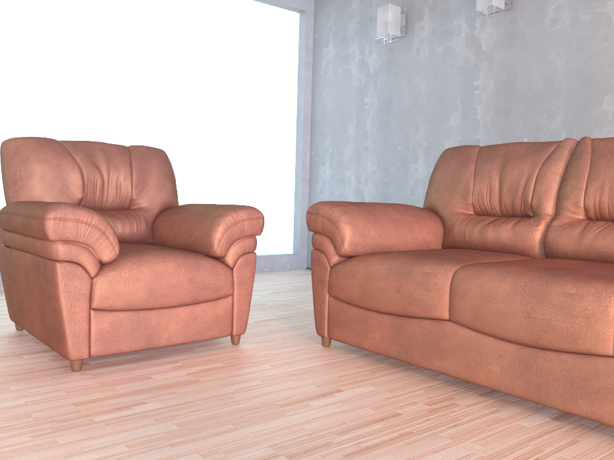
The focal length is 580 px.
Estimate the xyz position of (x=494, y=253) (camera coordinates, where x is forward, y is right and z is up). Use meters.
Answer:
(2.48, 0.79, -0.10)

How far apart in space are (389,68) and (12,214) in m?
3.15

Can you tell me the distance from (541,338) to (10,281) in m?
2.20

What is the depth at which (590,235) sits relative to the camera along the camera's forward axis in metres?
2.27

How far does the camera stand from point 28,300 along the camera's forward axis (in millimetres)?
2405

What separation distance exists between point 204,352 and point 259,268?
2.62m

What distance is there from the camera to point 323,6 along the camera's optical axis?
5192mm

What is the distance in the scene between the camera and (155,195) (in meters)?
2.96

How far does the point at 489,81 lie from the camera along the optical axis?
3.91 meters

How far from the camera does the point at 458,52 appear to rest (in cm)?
410

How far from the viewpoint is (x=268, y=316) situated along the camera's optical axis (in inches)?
127

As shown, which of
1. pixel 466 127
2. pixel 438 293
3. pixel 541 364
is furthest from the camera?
pixel 466 127

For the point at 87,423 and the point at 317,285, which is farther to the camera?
the point at 317,285

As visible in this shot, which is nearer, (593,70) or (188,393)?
(188,393)

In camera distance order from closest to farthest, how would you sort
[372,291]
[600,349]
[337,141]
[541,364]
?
[600,349] < [541,364] < [372,291] < [337,141]

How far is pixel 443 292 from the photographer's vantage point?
6.82 ft

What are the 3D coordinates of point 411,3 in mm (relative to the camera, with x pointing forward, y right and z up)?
(4417, 787, 1709)

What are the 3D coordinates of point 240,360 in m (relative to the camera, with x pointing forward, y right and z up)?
(2.37, -0.27, -0.53)

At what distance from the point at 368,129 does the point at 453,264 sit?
9.28 ft

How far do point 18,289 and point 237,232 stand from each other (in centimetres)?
97

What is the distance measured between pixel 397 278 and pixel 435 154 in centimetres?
224

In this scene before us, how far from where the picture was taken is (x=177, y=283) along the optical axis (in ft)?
7.70

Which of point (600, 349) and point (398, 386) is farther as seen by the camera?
point (398, 386)
